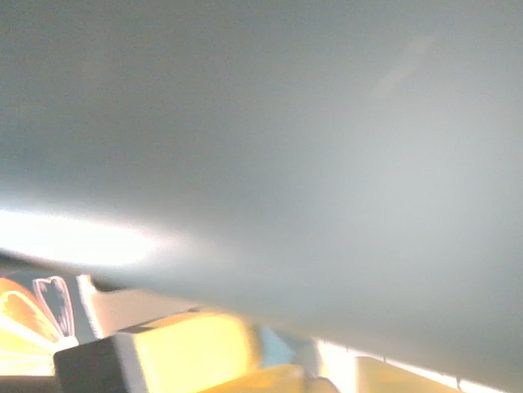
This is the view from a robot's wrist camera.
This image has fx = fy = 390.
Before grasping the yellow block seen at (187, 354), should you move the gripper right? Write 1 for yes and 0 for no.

0

